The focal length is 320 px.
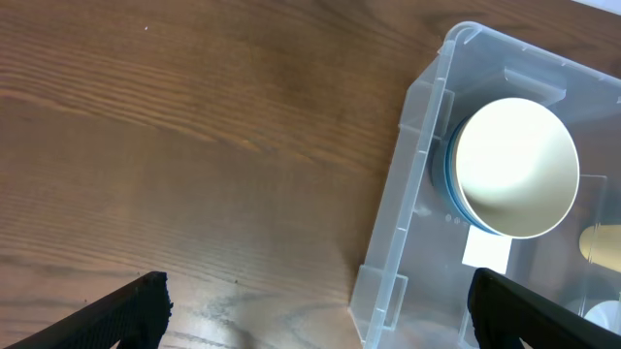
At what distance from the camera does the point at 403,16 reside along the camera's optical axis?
1.570ft

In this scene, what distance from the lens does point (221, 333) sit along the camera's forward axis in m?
0.407

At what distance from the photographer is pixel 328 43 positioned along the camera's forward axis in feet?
1.493

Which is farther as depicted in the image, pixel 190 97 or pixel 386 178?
pixel 386 178

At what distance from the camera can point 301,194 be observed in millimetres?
436

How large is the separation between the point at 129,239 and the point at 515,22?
668 millimetres

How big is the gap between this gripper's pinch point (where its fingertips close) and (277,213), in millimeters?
337

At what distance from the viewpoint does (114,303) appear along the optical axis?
0.072m

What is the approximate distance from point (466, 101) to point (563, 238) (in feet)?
0.862

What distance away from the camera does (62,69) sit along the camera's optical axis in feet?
1.288

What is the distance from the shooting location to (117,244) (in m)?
0.392

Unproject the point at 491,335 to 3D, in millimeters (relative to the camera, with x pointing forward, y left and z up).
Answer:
(85, -49, -44)

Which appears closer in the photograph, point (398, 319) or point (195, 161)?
point (195, 161)

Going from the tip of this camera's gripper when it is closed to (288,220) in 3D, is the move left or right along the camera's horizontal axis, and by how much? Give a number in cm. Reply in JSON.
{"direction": "left", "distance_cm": 3.0}

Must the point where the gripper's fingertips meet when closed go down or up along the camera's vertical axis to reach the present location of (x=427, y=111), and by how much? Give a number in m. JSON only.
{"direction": "up", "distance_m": 0.099}

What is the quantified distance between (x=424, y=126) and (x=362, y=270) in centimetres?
21.7

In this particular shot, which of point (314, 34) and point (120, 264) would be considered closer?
point (120, 264)

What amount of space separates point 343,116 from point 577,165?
29.6cm

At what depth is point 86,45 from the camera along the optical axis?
399mm

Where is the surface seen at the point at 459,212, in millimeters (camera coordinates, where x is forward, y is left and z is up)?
(393, -185, -47)

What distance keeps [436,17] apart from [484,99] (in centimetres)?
15.4

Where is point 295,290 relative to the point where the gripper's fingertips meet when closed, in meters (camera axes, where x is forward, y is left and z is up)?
(0.331, 0.021, -0.122)

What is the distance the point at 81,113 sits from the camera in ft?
1.290

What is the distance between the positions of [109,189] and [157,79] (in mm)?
155

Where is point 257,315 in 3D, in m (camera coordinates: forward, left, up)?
(0.416, 0.071, -0.186)
